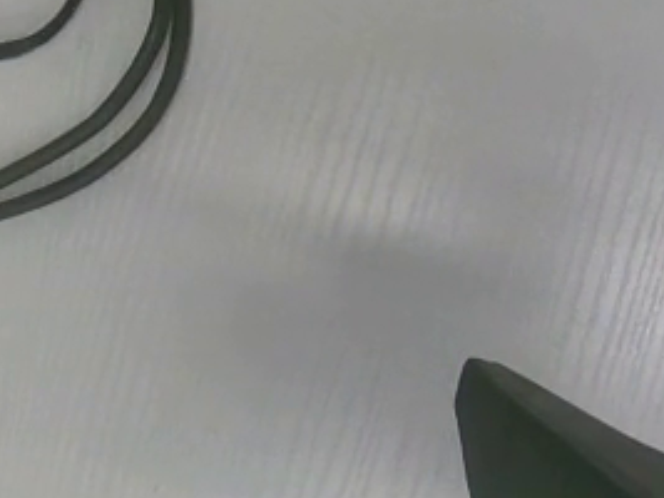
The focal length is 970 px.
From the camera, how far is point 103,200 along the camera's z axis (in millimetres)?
290

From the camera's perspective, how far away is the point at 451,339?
0.277 metres

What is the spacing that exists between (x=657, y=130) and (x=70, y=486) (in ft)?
0.652

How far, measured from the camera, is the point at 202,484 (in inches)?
11.39

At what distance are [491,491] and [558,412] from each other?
21 millimetres

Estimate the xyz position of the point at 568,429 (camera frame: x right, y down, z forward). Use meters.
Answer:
(0.027, 0.021, 0.117)

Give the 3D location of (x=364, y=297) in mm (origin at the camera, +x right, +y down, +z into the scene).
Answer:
(8, 14, 280)

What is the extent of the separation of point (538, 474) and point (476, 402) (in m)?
0.028

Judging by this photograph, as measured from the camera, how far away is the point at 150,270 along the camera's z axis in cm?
28.9

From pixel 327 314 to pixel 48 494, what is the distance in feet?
0.350

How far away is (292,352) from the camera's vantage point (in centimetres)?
28.4

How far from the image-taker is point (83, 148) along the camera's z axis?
0.953 feet

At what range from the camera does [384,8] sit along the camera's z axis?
0.277 m

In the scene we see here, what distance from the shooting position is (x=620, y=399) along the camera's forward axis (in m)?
0.272

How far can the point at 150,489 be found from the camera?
29.2 cm

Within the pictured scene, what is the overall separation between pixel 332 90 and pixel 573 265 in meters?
0.082

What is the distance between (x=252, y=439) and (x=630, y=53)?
149mm

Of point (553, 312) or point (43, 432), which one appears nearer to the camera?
point (553, 312)

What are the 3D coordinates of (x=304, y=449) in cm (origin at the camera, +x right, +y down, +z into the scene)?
(-0.8, 5.9, 28.5)
